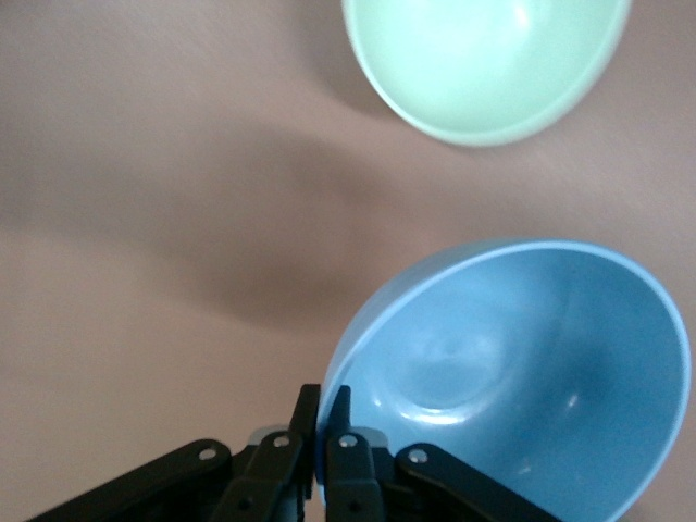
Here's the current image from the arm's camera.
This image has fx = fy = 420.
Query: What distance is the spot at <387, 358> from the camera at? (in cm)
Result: 16.7 cm
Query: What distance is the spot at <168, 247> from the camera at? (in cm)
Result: 28.9 cm
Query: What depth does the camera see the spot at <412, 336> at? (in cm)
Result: 16.6 cm
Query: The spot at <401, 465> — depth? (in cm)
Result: 10.8 cm
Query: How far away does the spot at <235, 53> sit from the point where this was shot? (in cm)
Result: 24.8 cm
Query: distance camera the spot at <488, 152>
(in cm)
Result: 27.8 cm
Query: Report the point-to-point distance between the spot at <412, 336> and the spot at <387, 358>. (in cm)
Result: 1.3 cm
